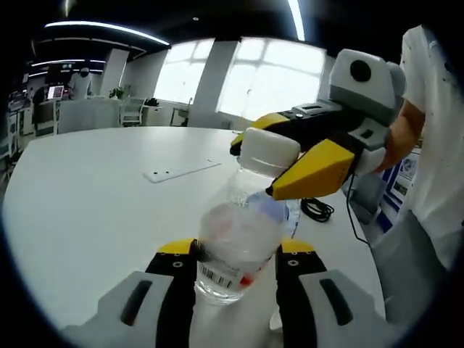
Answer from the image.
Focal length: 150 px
Would the blue-labelled bottle at column 291, row 206 have a bigger row number than the white cap at column 270, row 150 in an image array where row 0 is the top? yes
If a robot told to pick up whichever of the white cap at column 270, row 150 or the white power strip is on the right grabbed the wrong one, which did it grab? the white power strip
If a fog effect that thickens with distance were added to this image, which of the white cap at column 270, row 150 or the white power strip would stay more clearly visible? the white cap
If you cropped inward from the right edge of this photo, which would be cut off first, the blue-labelled bottle at column 291, row 206 or the white power strip? the blue-labelled bottle
